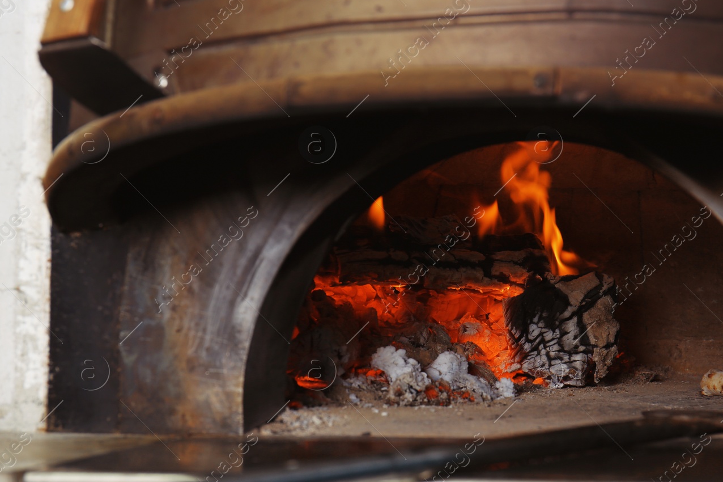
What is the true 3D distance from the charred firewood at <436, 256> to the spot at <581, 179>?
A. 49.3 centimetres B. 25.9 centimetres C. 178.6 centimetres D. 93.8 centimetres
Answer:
B.
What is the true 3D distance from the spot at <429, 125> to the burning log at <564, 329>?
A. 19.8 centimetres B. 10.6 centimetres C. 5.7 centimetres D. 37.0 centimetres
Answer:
D.
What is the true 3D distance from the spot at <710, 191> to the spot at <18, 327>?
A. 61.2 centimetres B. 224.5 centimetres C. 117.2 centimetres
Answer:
A.
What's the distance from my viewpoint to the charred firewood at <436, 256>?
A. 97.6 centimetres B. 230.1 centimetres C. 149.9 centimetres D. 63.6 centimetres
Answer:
A.
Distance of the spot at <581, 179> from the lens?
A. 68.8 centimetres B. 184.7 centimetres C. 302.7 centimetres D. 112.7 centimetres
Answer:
D.
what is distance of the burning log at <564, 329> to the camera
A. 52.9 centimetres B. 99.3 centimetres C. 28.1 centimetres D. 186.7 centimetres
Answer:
B.
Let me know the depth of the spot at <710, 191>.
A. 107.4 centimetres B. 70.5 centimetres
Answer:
B.
